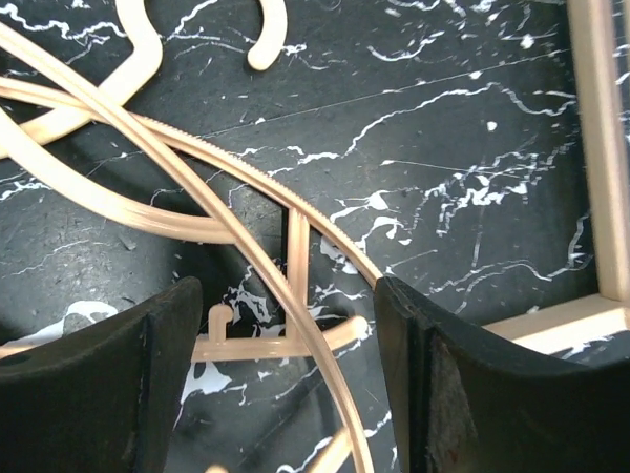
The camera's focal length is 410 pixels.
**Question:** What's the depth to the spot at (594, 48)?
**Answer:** 20 centimetres

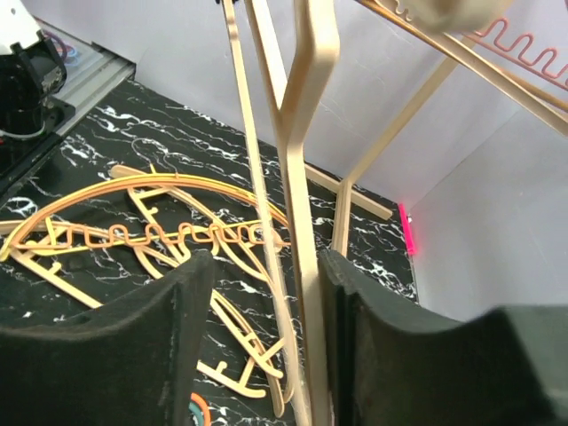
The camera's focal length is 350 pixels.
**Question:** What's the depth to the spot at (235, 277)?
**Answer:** 54 centimetres

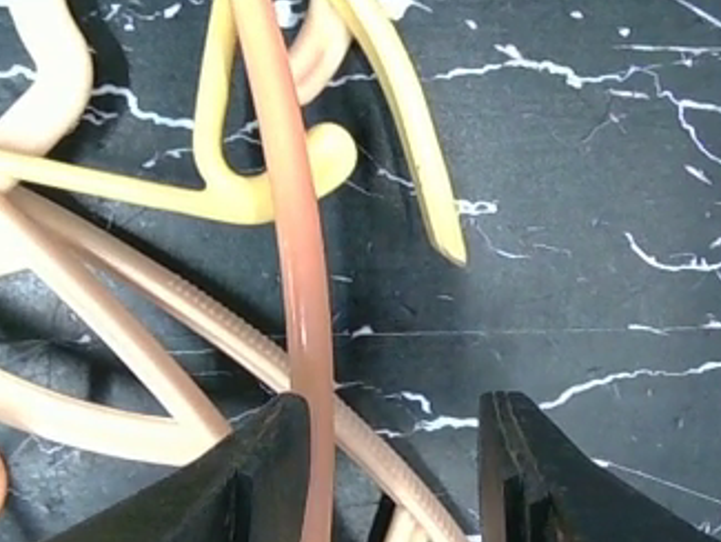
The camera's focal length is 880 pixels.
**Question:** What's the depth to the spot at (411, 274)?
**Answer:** 19 centimetres

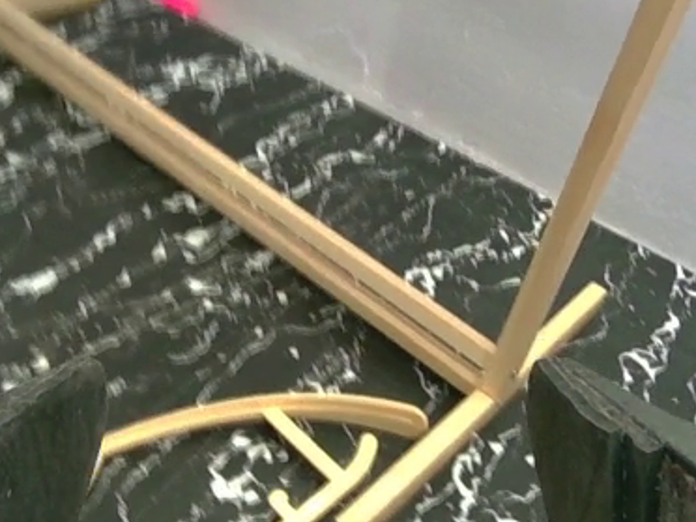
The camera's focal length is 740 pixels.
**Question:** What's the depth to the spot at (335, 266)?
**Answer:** 49 centimetres

